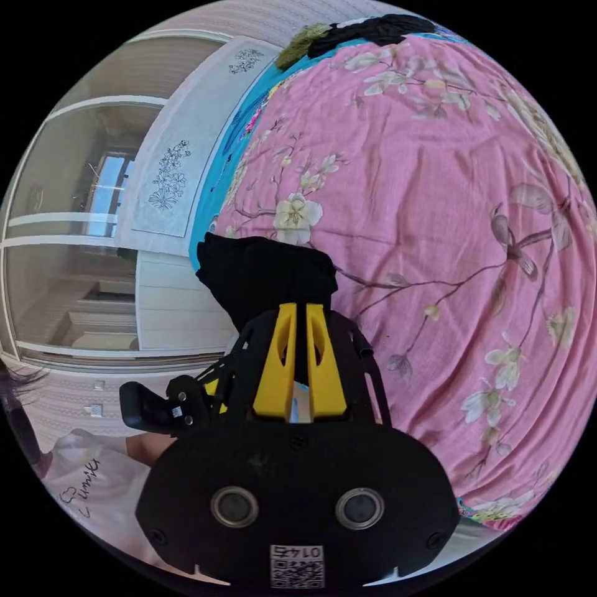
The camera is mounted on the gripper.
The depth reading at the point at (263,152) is three hundred thirty-seven millimetres.
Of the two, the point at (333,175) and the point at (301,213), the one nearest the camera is the point at (333,175).
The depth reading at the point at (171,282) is one thousand seventy-six millimetres.
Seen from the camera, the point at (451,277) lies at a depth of one hundred six millimetres.
